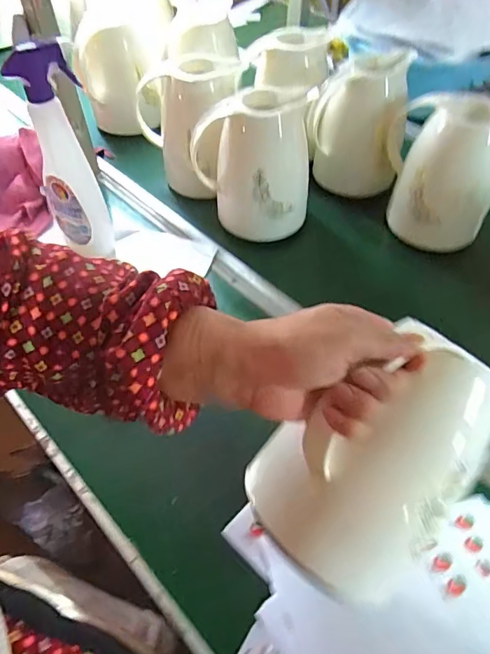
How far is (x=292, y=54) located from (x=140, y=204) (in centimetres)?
37.5

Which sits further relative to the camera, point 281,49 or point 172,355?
point 281,49

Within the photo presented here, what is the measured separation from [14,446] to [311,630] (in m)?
0.80

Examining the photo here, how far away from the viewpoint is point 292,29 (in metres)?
0.84

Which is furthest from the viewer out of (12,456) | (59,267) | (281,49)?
(12,456)

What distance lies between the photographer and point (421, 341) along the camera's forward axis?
0.30m

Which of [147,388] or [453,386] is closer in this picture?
[147,388]

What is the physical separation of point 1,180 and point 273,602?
0.80 metres

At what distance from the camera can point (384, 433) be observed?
32.2 centimetres

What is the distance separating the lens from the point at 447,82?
91.0cm

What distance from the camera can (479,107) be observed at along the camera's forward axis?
632 mm

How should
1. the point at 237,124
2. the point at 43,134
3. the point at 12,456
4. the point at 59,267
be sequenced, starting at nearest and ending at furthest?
1. the point at 59,267
2. the point at 43,134
3. the point at 237,124
4. the point at 12,456

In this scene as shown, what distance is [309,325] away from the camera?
282mm

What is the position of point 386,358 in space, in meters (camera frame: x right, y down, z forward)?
(0.090, 0.020, 0.295)

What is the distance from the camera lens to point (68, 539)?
1106 millimetres

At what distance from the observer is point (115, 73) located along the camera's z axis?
0.90 metres

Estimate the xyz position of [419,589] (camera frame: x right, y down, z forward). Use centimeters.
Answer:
(16.8, 25.3, 44.7)

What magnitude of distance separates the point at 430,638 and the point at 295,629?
4.80 inches

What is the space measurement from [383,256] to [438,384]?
0.50m

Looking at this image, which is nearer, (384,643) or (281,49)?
(384,643)

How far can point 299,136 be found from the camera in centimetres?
64.0

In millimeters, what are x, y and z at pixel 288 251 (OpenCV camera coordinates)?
(76, -134, 820)

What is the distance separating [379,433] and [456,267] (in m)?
0.51
